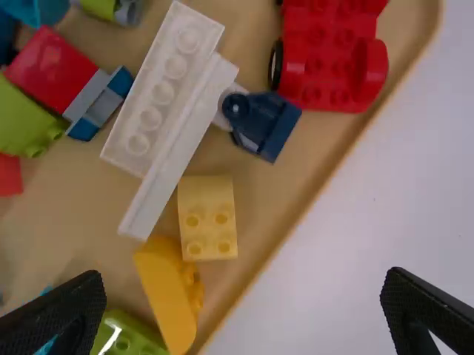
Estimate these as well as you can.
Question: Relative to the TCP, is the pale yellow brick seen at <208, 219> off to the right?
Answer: no

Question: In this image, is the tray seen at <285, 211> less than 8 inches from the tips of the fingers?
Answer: yes

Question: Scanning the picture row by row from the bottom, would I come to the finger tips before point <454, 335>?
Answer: no

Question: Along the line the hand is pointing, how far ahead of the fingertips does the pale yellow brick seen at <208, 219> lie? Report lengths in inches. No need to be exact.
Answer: ~3 inches

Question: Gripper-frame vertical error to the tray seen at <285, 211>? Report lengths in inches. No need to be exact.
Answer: 1 inch down

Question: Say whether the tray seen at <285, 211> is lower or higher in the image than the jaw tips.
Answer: higher

